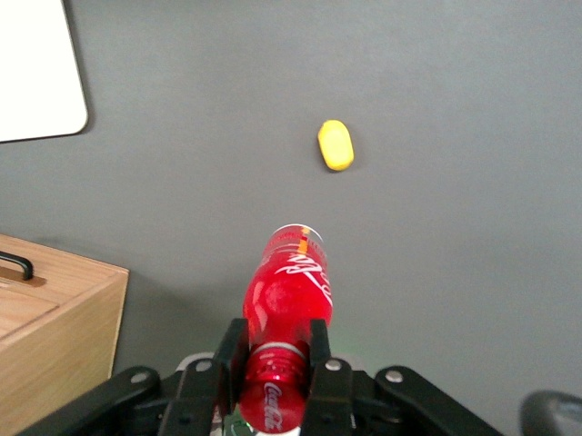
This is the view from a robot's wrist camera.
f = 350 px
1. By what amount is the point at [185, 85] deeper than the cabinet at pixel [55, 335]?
approx. 10.7 cm
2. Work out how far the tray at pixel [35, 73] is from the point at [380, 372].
approx. 74.9 cm
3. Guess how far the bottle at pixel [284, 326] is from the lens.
approx. 14.9 cm
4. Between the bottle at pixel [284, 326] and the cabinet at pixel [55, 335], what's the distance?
approx. 49.1 cm
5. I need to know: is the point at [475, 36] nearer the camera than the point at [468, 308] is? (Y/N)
Y
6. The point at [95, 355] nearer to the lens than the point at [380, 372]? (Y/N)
N
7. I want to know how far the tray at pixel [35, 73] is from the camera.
approx. 60.1 cm
